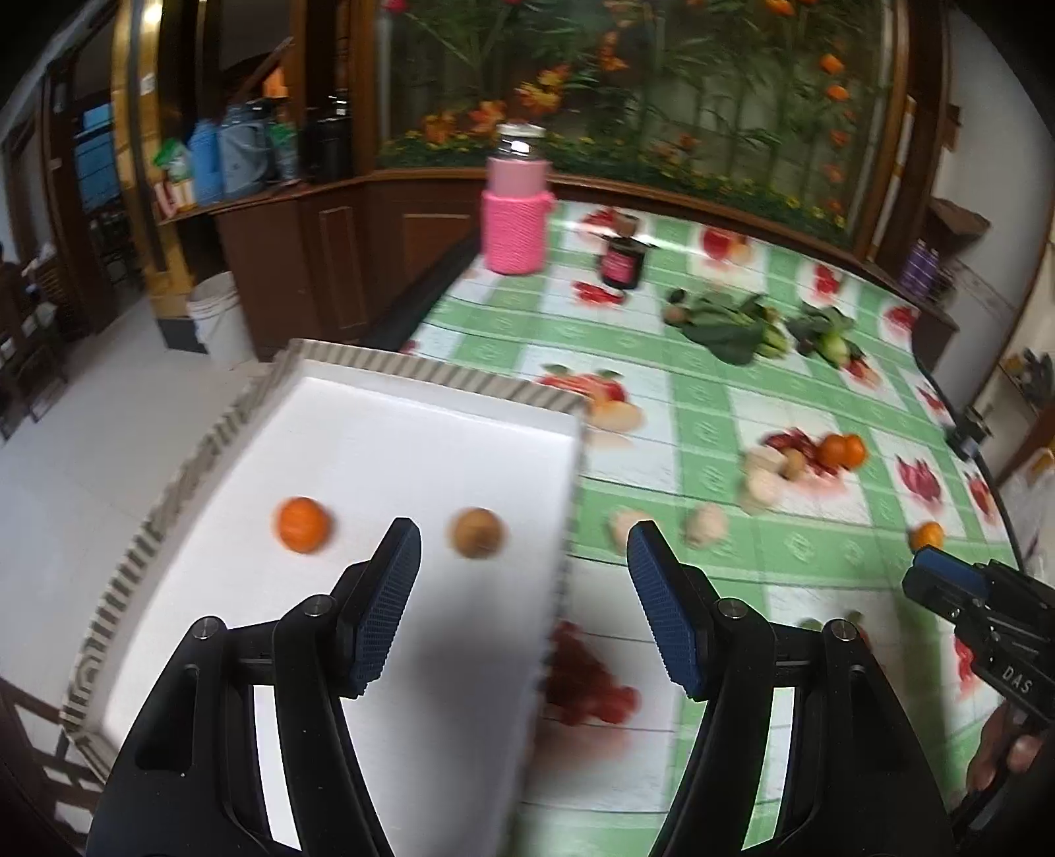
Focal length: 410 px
Could you tell me the width of the round fruit at pixel <475, 532> (millimeters)? No need to be exact.
Answer: 31
How far is the white striped-rim tray at pixel <424, 373> from where the picture was taken (millimeters)? No need to be exact.
Answer: 278
Give an estimate of the distance between the round fruit at pixel <475, 532> and the white striped-rim tray at pixel <424, 373>. Report lengths in millimeters. No need to be exact.
Answer: 126
